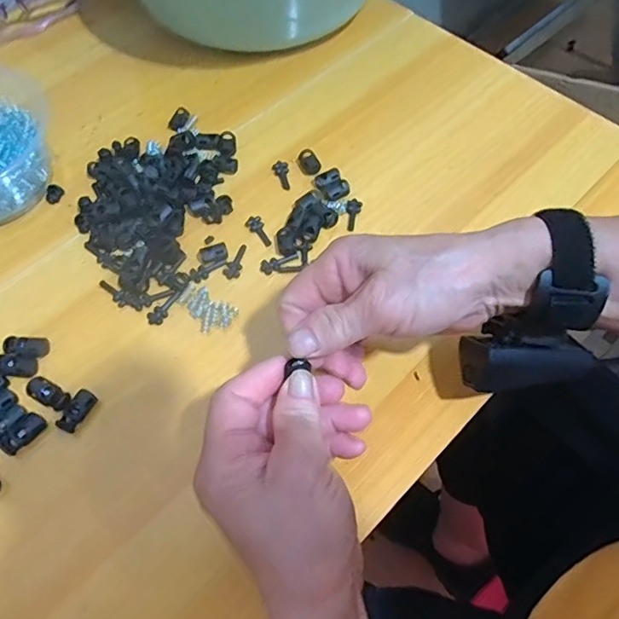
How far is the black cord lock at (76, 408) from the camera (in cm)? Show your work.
Edge pixels: (90, 391), (61, 430)
Actual span ≈ 3.1 cm
Span in pixels = √((90 − 61)² + (430 − 391)²) = 49 px
Focal length ≈ 510 px
Depth = focal length × actual span / span in pixels = 510 × 3.1 / 49 = 32.3 cm
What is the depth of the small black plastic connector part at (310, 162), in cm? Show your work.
Edge pixels: (301, 150), (316, 174)
Actual span ≈ 2.3 cm
Span in pixels = √((316 − 301)² + (174 − 150)²) = 28 px
Depth = focal length × actual span / span in pixels = 510 × 2.3 / 28 = 41.9 cm
